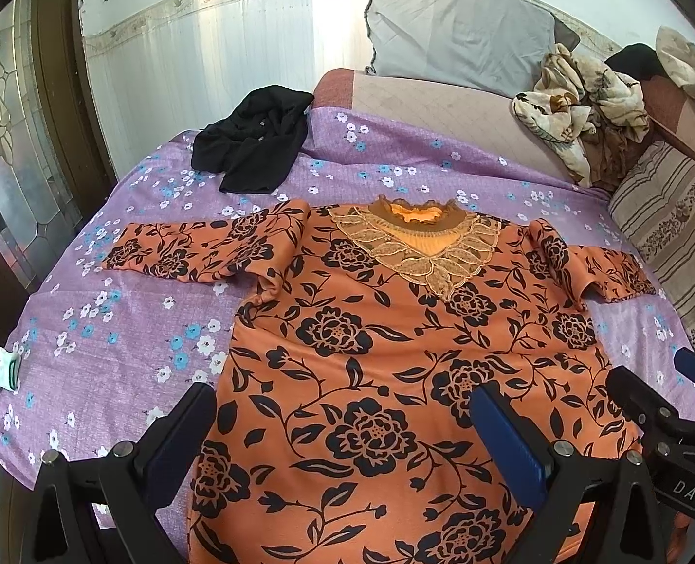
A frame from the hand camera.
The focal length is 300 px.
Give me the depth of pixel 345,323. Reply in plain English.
Pixel 345,323 appears at a camera distance of 0.325 m.
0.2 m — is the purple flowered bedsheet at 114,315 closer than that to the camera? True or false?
False
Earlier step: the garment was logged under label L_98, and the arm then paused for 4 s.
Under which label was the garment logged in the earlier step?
L_98
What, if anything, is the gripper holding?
The gripper does not appear to be holding anything, as its jaws are open over the patterned garment.
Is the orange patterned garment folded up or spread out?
It is spread out flat with its sleeves out to the sides.
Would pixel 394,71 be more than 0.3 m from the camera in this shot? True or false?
True
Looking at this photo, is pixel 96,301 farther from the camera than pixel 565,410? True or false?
True
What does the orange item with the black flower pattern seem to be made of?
Fabric
